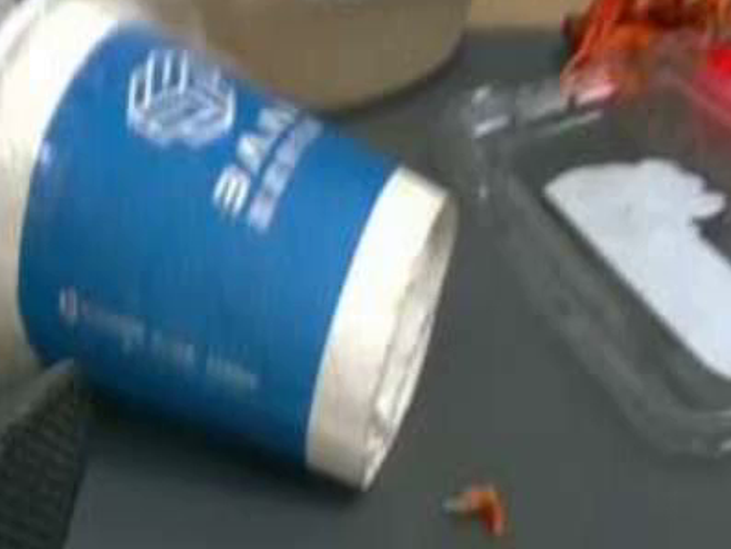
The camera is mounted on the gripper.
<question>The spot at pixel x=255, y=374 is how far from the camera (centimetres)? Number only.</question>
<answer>21.8</answer>
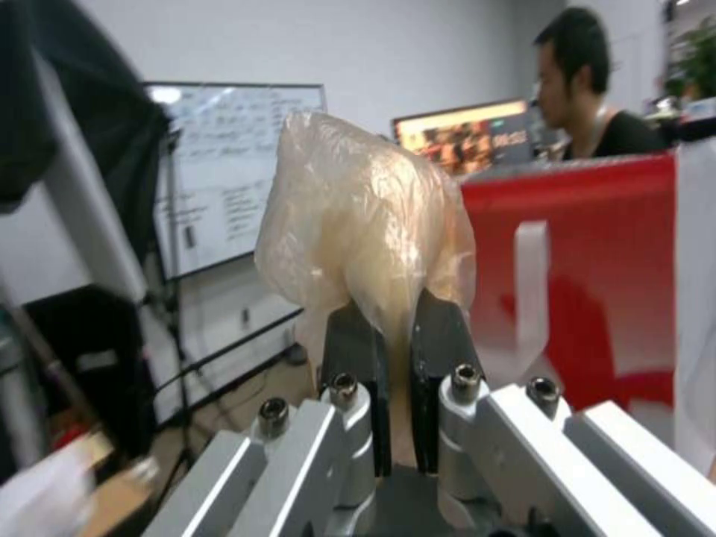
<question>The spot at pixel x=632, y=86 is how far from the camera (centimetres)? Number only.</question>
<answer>440.0</answer>
